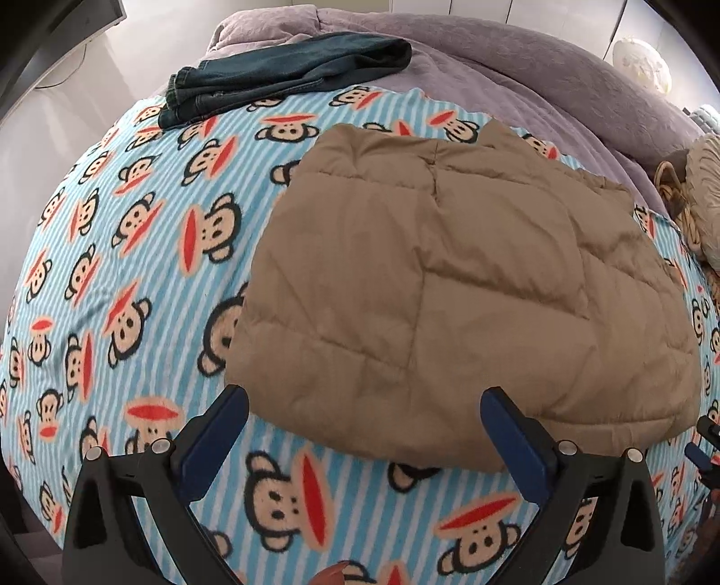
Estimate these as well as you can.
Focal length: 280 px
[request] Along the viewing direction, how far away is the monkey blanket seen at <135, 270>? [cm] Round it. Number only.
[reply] 21
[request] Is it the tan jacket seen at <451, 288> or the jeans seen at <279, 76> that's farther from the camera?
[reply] jeans
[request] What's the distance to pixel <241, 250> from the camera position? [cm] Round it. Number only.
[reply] 22
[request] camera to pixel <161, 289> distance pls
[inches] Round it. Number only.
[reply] 8
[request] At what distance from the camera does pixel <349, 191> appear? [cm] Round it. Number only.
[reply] 18
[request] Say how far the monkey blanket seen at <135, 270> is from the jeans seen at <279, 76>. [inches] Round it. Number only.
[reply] 14
